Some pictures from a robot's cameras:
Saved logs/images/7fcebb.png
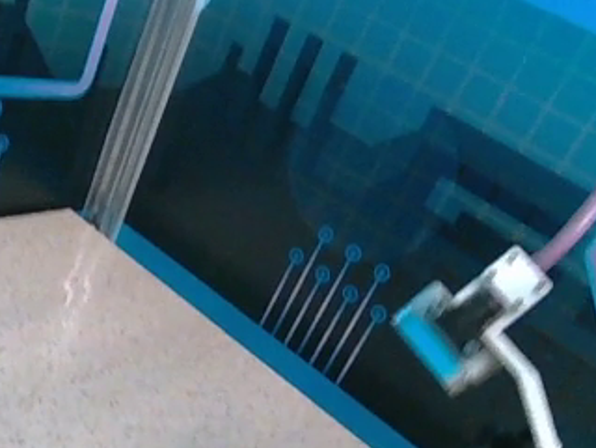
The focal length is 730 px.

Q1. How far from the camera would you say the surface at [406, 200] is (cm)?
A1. 72.8 cm

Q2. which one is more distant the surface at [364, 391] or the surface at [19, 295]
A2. the surface at [364, 391]

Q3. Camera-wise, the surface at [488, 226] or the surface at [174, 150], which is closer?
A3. the surface at [488, 226]

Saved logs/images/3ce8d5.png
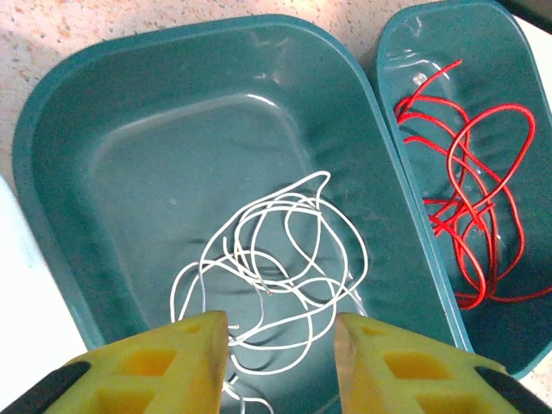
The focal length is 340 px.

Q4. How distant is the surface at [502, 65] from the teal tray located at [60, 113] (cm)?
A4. 30.4 cm

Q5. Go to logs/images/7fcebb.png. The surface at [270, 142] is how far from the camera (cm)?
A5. 79.5 cm

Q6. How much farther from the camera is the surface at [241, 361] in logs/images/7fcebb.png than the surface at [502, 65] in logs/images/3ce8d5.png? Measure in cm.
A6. 46.7 cm

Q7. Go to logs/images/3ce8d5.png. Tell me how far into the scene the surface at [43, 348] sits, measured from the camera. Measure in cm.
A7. 15.9 cm

